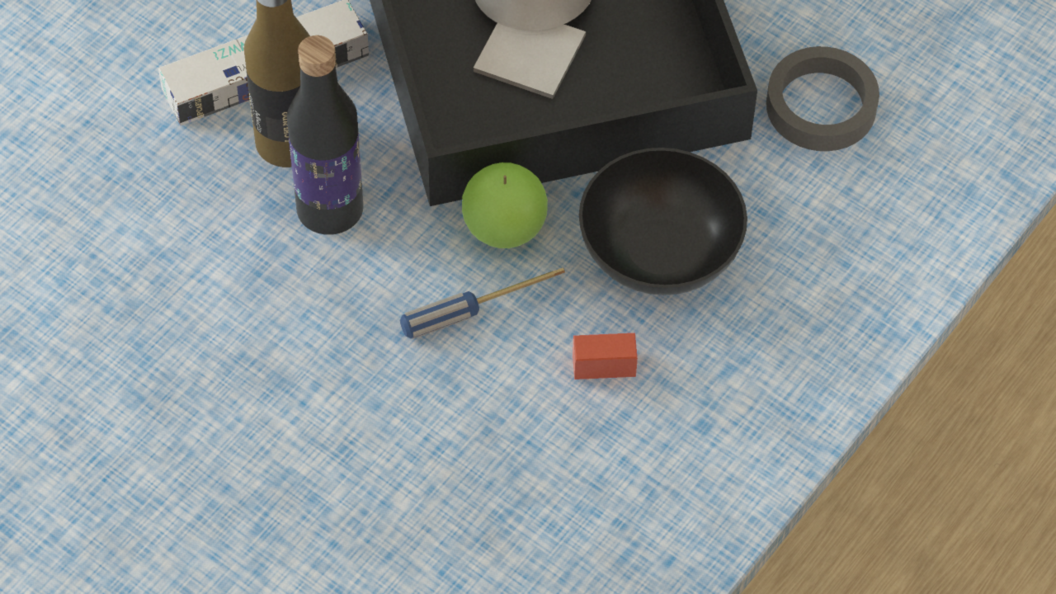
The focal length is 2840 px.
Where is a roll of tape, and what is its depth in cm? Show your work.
Position in the image: (828, 65)
Opposite edges: (768, 89), (877, 107)
Apparent size = √((877 - 768)² + (107 - 89)²) = 110 px
True size ≈ 10.0 cm
Depth = focal length × true size / apparent size = 2840 × 10.0 / 110 = 258.2 cm
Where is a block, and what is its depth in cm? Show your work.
Position in the image: (605, 355)
Opposite edges: (572, 357), (636, 354)
Apparent size = √((636 - 572)² + (357 - 354)²) = 64 px
True size ≈ 5.4 cm
Depth = focal length × true size / apparent size = 2840 × 5.4 / 64 = 239.6 cm
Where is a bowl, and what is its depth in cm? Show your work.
Position in the image: (662, 220)
Opposite edges: (579, 221), (747, 221)
Apparent size = 747 - 579 = 168 px
True size ≈ 14.6 cm
Depth = focal length × true size / apparent size = 2840 × 14.6 / 168 = 246.8 cm
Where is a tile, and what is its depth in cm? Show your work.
Position in the image: (530, 57)
Opposite edges: (490, 38), (569, 65)
Apparent size = √((569 - 490)² + (65 - 38)²) = 83 px
True size ≈ 7.9 cm
Depth = focal length × true size / apparent size = 2840 × 7.9 / 83 = 270.3 cm
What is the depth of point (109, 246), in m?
2.506
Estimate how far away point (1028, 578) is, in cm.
305.7
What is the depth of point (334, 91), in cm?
237.1
